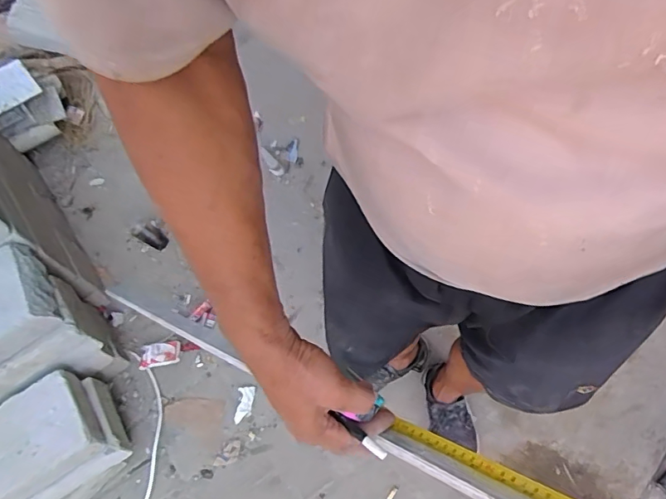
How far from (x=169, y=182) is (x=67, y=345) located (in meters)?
0.940

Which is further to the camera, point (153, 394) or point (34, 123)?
point (34, 123)

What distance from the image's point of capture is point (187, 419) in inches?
49.48

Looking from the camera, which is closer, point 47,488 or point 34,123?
point 47,488

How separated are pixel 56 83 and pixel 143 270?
745 millimetres

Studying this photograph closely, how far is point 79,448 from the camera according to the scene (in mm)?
1040

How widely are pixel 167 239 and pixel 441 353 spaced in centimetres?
86.1

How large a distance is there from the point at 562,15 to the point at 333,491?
1.168 meters

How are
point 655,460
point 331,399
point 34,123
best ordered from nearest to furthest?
1. point 331,399
2. point 655,460
3. point 34,123

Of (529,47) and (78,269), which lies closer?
(529,47)

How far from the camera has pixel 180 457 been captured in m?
1.206

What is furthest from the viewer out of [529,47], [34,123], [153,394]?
[34,123]

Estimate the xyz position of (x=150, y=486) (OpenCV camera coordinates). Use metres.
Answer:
(-0.435, 0.571, 1.179)

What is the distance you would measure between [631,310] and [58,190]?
167.8cm

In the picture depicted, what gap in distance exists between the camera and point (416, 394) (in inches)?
48.84

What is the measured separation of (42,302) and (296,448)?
2.127ft

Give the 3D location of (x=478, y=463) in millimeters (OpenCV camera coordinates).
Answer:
(122, 180, 395)

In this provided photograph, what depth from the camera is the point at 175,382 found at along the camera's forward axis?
1308mm

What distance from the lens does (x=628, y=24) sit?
16.8 centimetres

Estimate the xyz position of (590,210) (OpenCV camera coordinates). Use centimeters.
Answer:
(13.4, -1.9, 25.5)

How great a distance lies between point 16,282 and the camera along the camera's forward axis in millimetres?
1079

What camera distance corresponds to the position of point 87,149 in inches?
68.86

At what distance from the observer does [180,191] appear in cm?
36.9
